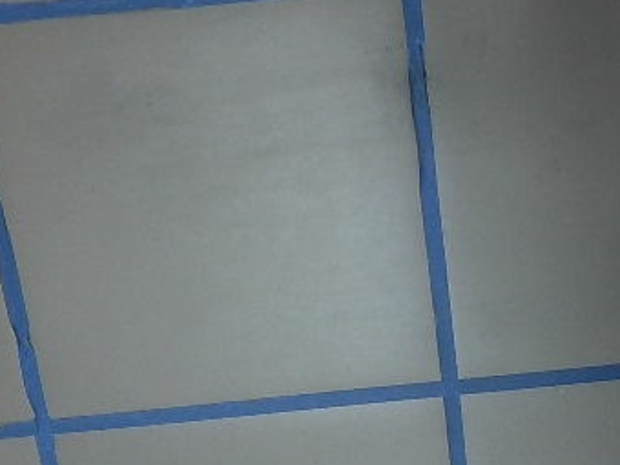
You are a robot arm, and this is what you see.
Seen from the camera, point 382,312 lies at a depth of 48.6 centimetres.
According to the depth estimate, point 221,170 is 47.6 centimetres from the camera.
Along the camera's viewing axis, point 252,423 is 51.3 centimetres out.
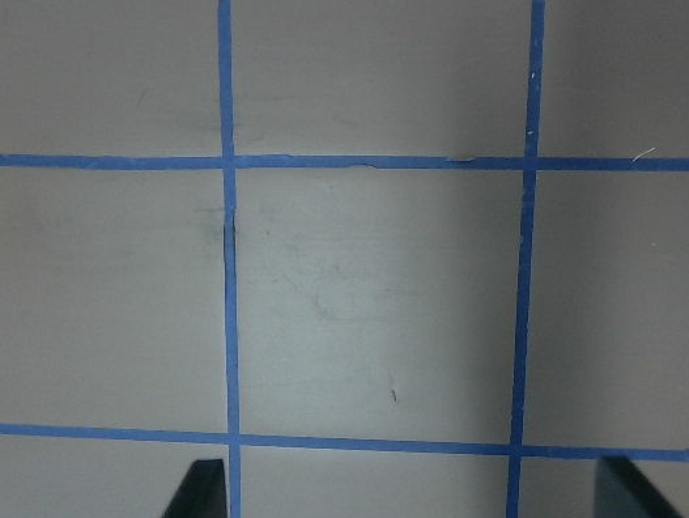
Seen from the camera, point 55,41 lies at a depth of 49.1 centimetres.
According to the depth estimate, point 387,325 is 50.1 centimetres from the camera.
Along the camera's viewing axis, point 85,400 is 53.8 centimetres out.
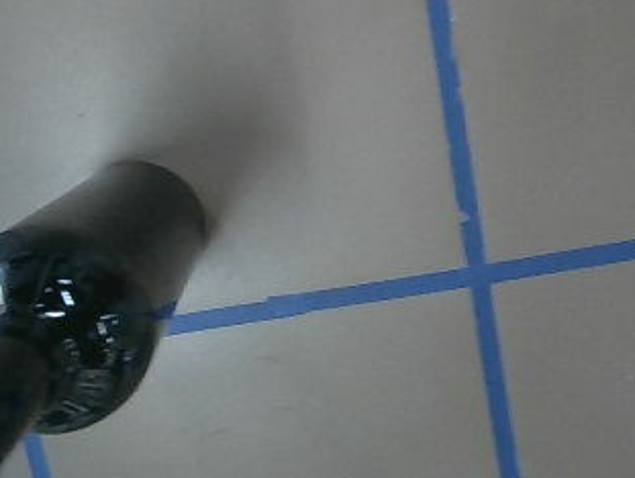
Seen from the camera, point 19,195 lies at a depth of 45.7 centimetres.
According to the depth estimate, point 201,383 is 48.0 centimetres from the camera.
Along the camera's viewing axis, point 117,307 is 30.4 centimetres out.
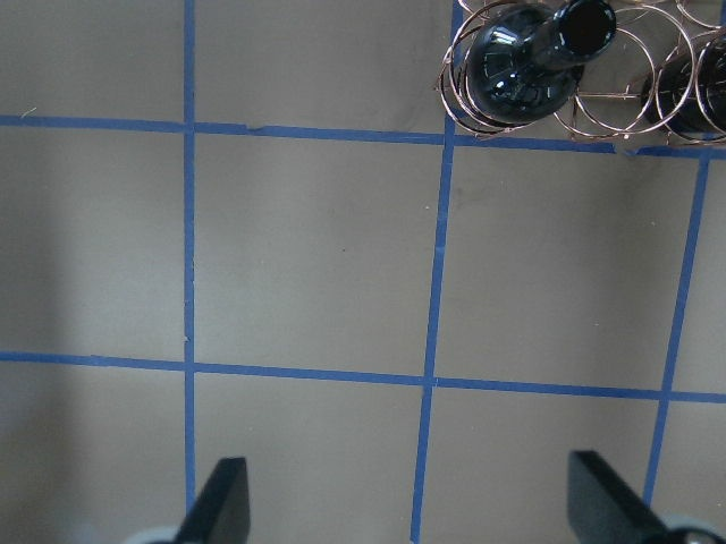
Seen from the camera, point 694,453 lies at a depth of 53.9 centimetres.
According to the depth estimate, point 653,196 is 49.3 centimetres from the camera.
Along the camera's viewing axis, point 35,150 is 50.4 centimetres out.
